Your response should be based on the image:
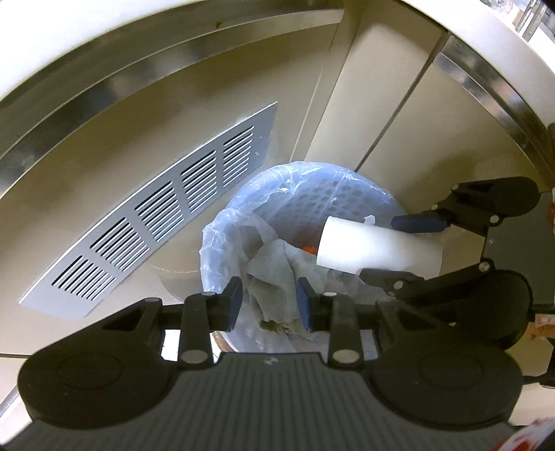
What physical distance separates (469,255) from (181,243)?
1.091 feet

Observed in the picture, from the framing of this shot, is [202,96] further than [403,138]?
No

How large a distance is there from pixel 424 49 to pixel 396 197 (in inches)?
7.72

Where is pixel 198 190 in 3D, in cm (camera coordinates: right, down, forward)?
(-4.8, -2.0, 16.7)

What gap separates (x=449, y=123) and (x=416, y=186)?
9.8 cm

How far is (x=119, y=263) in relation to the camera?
0.471 feet

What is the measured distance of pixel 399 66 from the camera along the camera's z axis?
0.196m

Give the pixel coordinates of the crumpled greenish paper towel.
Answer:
[277,274]

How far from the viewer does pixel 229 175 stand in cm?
18.7

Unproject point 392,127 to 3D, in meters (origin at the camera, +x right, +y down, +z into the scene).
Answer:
(0.137, -0.104, 0.253)

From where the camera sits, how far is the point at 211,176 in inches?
6.58

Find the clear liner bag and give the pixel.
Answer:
(222, 243)

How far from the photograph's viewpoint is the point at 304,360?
58mm

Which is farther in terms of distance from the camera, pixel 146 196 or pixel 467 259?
pixel 467 259

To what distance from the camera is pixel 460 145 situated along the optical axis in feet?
0.664

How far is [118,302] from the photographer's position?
173mm

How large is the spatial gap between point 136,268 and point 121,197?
0.074 metres

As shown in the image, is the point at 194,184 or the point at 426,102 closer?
the point at 194,184

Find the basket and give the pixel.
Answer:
(346, 198)

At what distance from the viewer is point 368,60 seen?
0.704ft
